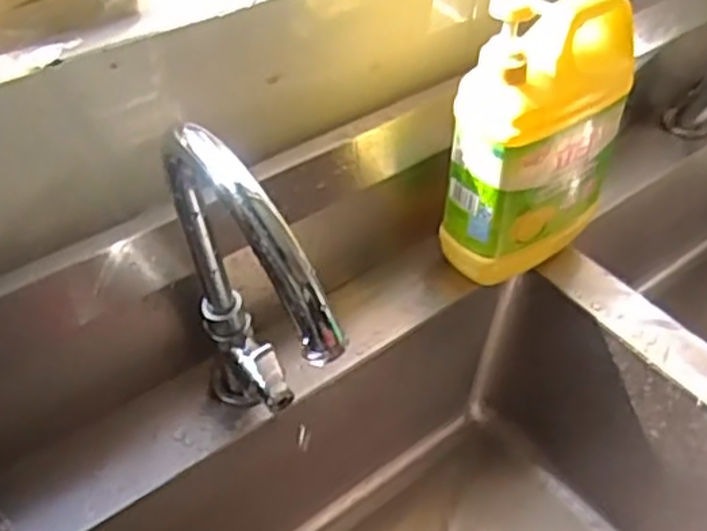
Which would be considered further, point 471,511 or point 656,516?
point 471,511

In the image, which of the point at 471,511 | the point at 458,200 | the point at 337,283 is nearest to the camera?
the point at 458,200

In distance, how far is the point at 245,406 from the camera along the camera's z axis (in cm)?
60.0

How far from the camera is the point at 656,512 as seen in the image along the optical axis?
748mm

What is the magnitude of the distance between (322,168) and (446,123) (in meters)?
0.122

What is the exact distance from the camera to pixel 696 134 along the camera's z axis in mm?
880

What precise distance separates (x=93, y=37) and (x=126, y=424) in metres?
0.285

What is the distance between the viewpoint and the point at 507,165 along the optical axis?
0.595 m

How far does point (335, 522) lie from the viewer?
769mm

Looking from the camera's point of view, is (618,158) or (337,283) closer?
(337,283)

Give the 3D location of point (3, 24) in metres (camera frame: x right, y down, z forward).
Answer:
(-0.199, -0.137, 0.450)

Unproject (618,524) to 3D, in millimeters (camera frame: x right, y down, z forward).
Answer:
(246, 240, 780)

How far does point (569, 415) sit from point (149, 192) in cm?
48.2

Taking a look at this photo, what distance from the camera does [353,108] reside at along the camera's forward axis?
2.204ft

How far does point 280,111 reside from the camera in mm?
610

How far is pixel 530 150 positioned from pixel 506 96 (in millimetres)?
51

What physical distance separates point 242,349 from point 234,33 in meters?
0.212

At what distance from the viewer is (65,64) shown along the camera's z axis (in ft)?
1.511

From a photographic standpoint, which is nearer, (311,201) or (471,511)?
(311,201)

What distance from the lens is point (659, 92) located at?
2.967 ft

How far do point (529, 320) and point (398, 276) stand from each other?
8.37 inches

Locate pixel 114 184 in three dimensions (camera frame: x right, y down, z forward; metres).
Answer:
(-0.166, -0.056, 0.558)

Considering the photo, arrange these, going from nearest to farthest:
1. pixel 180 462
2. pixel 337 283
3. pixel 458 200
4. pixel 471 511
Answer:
pixel 180 462 < pixel 458 200 < pixel 337 283 < pixel 471 511
